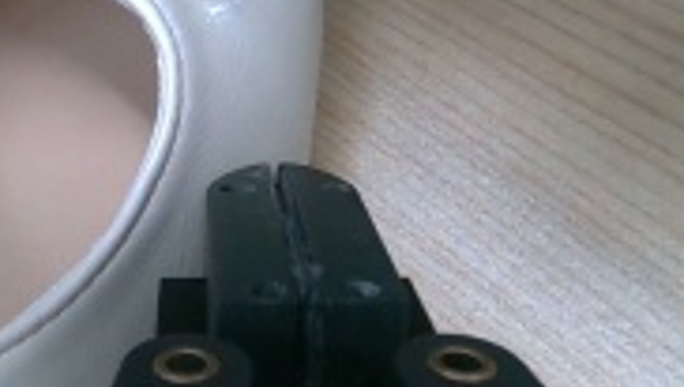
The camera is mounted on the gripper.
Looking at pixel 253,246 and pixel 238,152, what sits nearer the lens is pixel 253,246.
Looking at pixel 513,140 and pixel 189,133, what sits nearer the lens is pixel 189,133.
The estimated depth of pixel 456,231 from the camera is 12.7 cm.
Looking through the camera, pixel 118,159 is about 13.3 cm away.
